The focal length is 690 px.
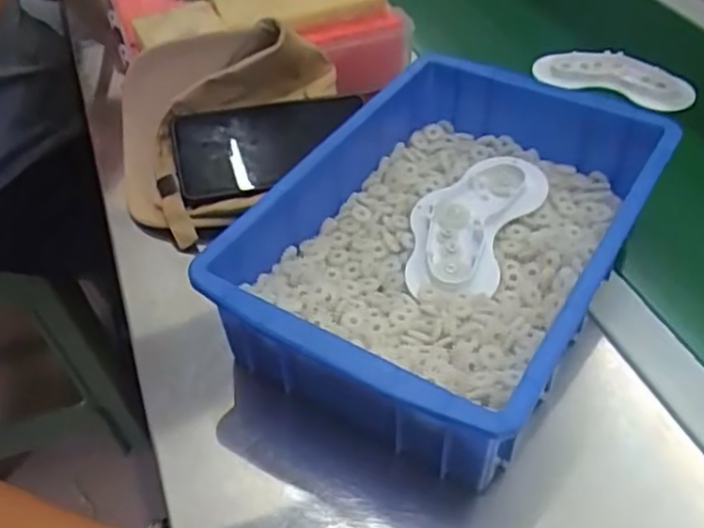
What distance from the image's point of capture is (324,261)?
488 millimetres

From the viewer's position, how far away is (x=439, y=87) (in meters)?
0.56

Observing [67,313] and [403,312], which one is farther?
[67,313]

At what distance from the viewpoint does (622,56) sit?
709 millimetres

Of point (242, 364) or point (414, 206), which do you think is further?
point (414, 206)

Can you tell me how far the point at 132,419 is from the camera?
124.4 centimetres

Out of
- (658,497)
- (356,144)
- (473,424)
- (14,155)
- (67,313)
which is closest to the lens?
(473,424)

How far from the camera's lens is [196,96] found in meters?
0.58

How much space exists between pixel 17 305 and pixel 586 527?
2.903 feet

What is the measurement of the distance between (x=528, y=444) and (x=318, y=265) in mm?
182

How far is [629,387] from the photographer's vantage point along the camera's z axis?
17.03 inches

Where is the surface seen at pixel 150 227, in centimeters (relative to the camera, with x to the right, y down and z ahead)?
(-16.4, -3.0, 56.6)

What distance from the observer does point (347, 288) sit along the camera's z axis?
474mm

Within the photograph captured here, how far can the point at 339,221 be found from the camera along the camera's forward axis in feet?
1.68

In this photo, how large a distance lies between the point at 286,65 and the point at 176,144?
4.85 inches

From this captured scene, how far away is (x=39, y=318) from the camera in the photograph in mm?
1042

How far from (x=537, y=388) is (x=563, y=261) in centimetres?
15.4

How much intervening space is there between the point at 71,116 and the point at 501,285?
2.176 ft

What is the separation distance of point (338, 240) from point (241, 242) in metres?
0.08

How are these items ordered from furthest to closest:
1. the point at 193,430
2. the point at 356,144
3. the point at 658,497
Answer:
1. the point at 193,430
2. the point at 356,144
3. the point at 658,497

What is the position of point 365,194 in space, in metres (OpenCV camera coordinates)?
(0.010, -0.054, 0.530)

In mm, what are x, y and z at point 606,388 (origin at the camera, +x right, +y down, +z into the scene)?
(160, 78, 436)

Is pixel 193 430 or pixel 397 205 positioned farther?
pixel 193 430
